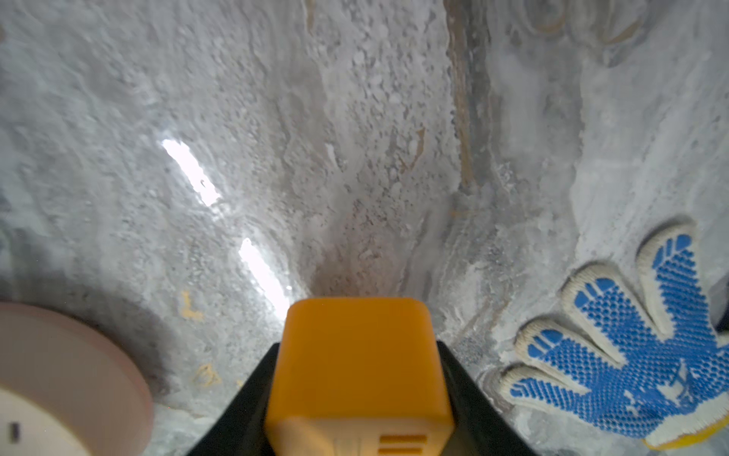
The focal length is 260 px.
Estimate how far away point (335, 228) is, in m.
0.101
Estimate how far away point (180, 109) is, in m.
0.078
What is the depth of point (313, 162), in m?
0.090
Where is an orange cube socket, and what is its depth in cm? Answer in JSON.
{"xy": [358, 399], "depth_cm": 6.3}
